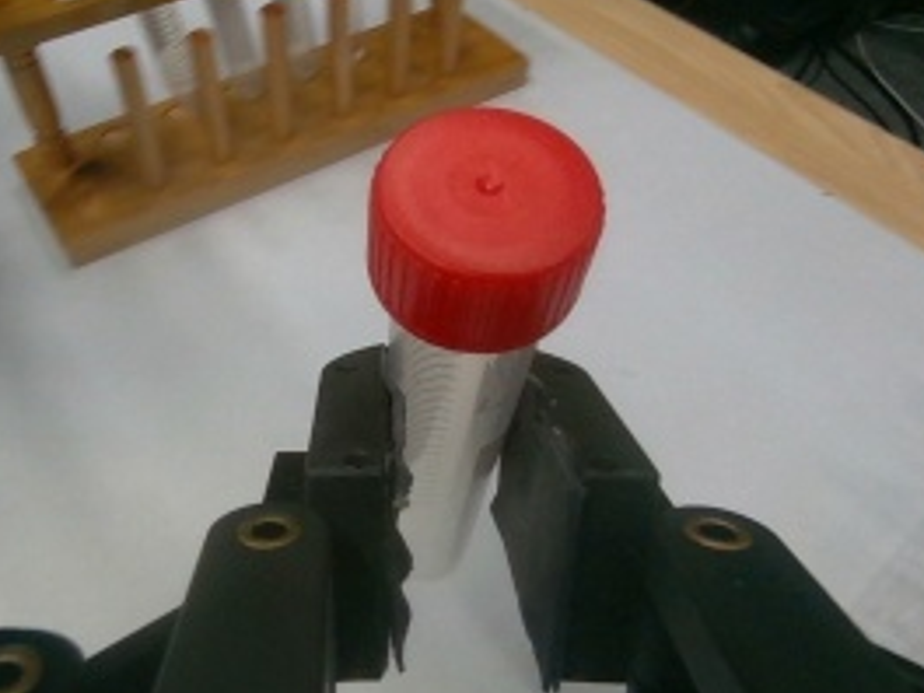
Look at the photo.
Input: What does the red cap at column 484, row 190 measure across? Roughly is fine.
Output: approx. 17 mm
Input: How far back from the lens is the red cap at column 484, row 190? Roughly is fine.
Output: approx. 56 mm
